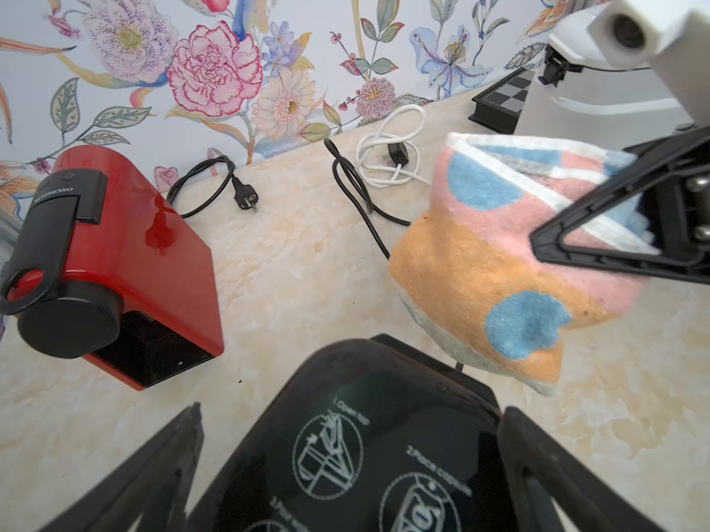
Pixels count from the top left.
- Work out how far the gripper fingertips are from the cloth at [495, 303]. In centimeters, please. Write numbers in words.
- Ten centimetres
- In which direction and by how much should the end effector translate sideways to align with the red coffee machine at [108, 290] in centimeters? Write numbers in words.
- Twenty centimetres left
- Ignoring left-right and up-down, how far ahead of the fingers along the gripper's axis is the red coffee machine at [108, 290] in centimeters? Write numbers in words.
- Fourteen centimetres
